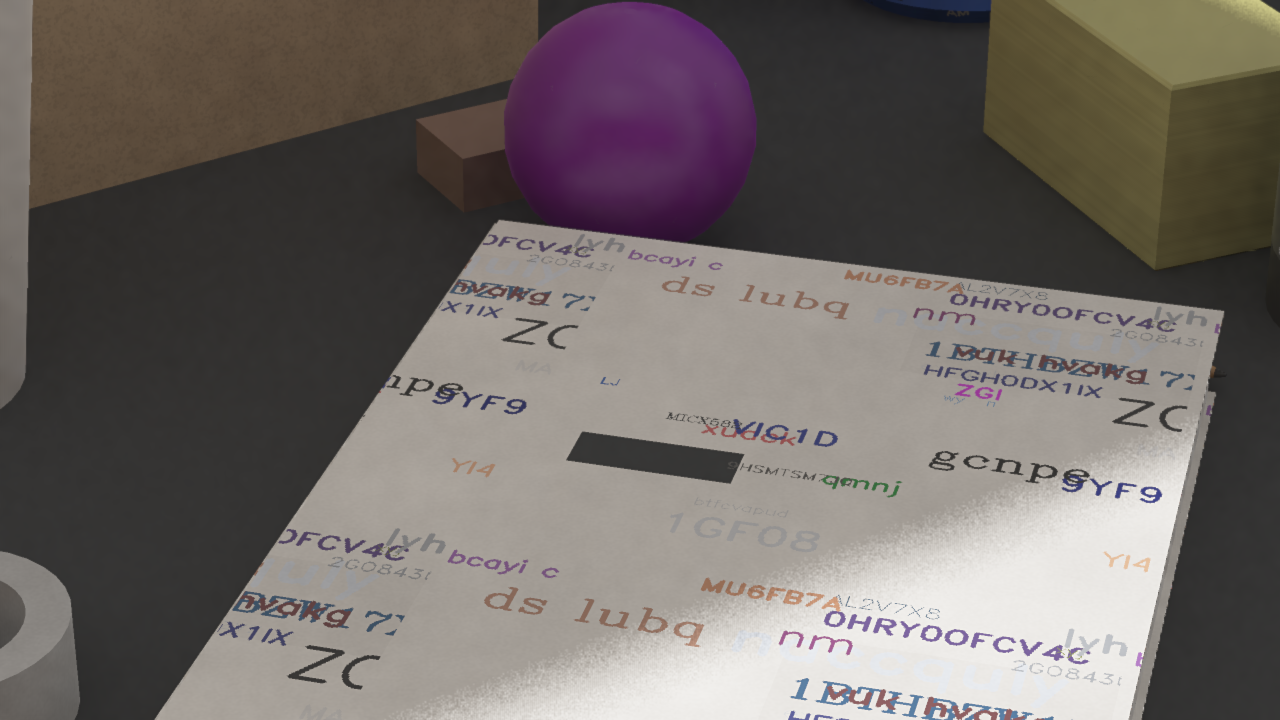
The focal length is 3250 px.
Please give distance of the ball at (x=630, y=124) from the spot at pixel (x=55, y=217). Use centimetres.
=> Roughly 14.4 centimeters.
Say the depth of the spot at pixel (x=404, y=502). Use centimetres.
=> It's about 60.4 centimeters away.
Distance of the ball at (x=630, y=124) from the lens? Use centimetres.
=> About 70.0 centimeters from the camera.
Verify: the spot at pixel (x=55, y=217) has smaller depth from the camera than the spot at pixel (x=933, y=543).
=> Nope.
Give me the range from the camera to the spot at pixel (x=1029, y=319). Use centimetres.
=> Maybe 66.8 centimeters.
